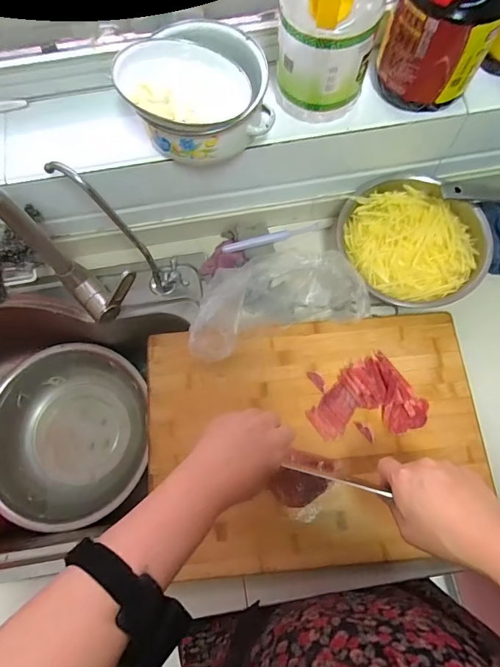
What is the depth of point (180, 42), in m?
0.450
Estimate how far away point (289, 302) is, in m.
0.534
